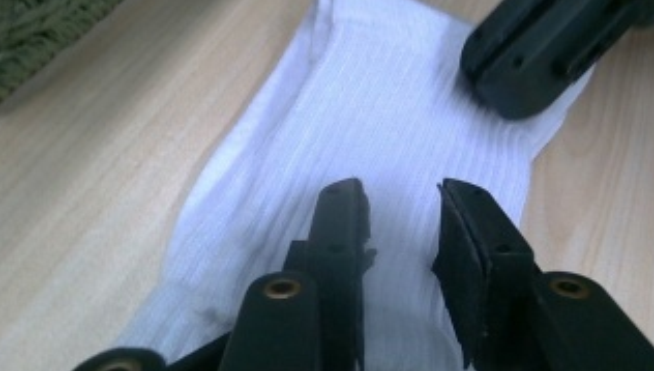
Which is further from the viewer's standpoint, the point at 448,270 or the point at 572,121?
the point at 572,121

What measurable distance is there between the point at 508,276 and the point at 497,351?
0.013 m

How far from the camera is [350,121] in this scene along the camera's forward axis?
119 mm

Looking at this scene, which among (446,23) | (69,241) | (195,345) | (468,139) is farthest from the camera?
(446,23)

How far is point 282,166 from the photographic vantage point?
4.15 inches

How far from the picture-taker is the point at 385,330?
91 millimetres

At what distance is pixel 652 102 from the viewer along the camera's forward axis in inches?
7.04

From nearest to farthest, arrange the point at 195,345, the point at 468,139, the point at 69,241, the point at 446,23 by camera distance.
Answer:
1. the point at 195,345
2. the point at 69,241
3. the point at 468,139
4. the point at 446,23

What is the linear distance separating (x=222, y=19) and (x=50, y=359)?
0.351ft

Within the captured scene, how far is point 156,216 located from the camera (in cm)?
11.6

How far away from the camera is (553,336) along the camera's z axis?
0.194 ft

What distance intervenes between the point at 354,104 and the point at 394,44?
1.28 inches

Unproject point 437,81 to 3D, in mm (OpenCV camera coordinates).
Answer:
(34, -32, 137)

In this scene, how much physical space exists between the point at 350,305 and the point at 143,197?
0.231 feet

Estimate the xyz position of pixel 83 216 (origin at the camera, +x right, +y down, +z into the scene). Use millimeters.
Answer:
(-59, 8, 113)

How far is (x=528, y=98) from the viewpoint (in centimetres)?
12.2

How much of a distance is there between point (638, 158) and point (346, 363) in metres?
0.153

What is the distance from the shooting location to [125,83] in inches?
5.16

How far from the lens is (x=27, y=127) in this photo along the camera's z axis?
4.72 inches

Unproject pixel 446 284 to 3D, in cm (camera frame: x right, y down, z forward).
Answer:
(2.5, 2.1, 9.2)

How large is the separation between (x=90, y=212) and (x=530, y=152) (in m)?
0.130

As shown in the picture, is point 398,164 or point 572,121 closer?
point 398,164
